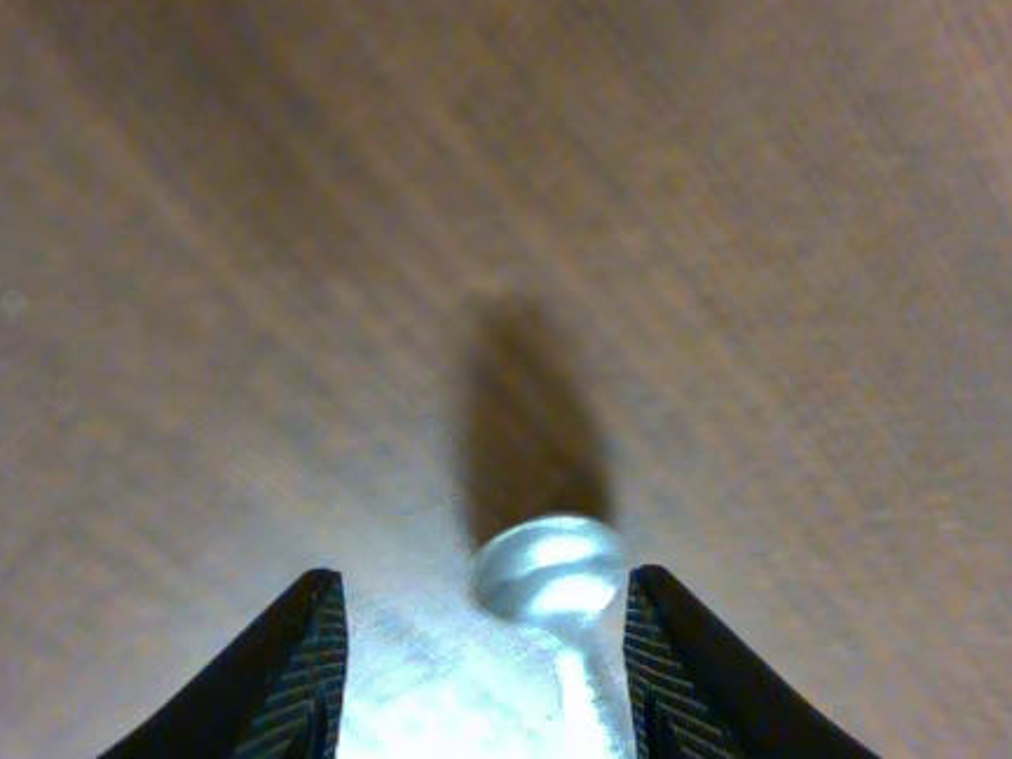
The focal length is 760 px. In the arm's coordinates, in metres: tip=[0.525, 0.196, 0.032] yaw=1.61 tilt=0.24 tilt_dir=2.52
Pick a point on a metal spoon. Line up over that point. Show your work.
Metal spoon: pixel (549, 568)
Where the gripper would land: (452, 468)
Error right in the image ≈ 0.018 m
Error up in the image ≈ -0.020 m
Image right, in the arm's axes = (cos(yaw), sin(yaw)) = (cos(1.61), sin(1.61)) = (-0.039, 0.999)
Image up, in the arm's axes = (-sin(yaw), cos(yaw)) = (-0.999, -0.039)
Move = error right * image right + error up * image up = 0.018 * (-0.039, 0.999) + (-0.020) * (-0.999, -0.039) = (0.019, 0.019) m
Target = tip + move = (0.525, 0.196) + (0.019, 0.019) = (0.544, 0.215) m
Distance to move = sqrt(0.019^2 + 0.019^2) = 0.027 m
Lined up already (within 0.02 m)? 0.027 >= 0.02, so no
